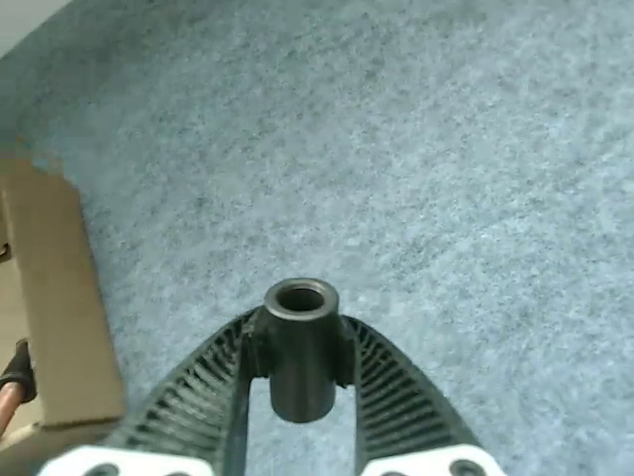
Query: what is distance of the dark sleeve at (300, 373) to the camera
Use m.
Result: 0.110 m
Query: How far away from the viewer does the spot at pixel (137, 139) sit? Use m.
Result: 0.270 m
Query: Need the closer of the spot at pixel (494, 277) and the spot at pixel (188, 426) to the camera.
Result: the spot at pixel (188, 426)
